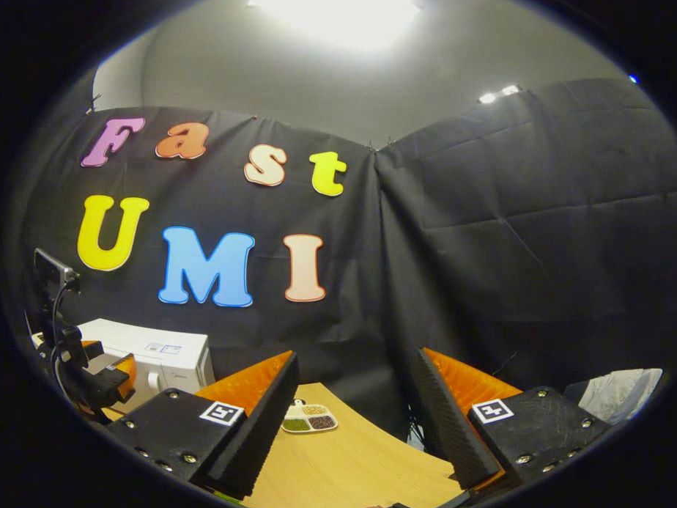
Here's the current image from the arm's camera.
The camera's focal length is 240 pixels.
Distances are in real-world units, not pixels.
[INFO] pixel [316, 412] → pixel [365, 152] length: 1.37 metres
[INFO] camera range to pixel [316, 412]: 0.52 metres
[INFO] pixel [241, 92] depth from viewpoint: 1.25 metres
[INFO] distance camera to pixel [365, 152]: 1.21 metres
[INFO] viewer distance to pixel [500, 201]: 0.61 metres
[INFO] closest to lens, pixel [315, 272] or pixel [174, 232]: pixel [174, 232]
